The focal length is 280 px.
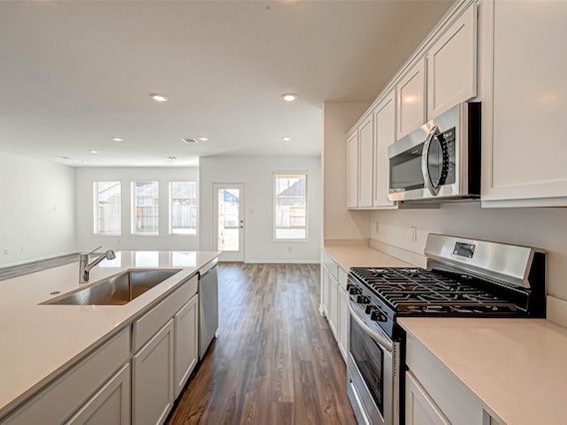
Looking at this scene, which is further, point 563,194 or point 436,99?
point 436,99

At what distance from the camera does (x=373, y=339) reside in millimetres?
1361

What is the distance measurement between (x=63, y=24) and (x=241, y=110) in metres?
2.00

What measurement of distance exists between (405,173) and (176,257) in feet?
7.00

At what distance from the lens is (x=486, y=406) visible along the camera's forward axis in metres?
0.66

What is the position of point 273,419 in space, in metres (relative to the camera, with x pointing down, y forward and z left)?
(1.35, 1.81, 0.07)

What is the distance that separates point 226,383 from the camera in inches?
85.6

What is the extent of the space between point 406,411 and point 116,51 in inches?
121

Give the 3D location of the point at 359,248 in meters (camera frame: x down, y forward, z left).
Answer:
(0.42, 3.25, -0.88)

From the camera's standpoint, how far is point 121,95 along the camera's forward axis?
10.4ft

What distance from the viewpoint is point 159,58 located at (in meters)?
2.39

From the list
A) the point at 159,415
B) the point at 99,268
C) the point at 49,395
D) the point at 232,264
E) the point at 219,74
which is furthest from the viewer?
the point at 232,264

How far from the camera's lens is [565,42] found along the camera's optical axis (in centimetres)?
80

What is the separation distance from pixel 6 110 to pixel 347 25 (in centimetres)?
444

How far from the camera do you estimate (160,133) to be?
4.76m

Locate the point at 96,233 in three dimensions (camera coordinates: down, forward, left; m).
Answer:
(0.67, 8.64, 5.87)

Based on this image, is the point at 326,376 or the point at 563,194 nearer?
the point at 563,194

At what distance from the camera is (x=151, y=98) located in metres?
3.26

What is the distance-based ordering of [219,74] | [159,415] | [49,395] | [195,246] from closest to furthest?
1. [49,395]
2. [159,415]
3. [219,74]
4. [195,246]

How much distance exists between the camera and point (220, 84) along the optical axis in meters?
2.91

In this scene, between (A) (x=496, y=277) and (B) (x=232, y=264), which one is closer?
(A) (x=496, y=277)

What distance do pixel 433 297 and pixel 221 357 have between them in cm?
201

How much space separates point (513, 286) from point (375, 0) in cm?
180
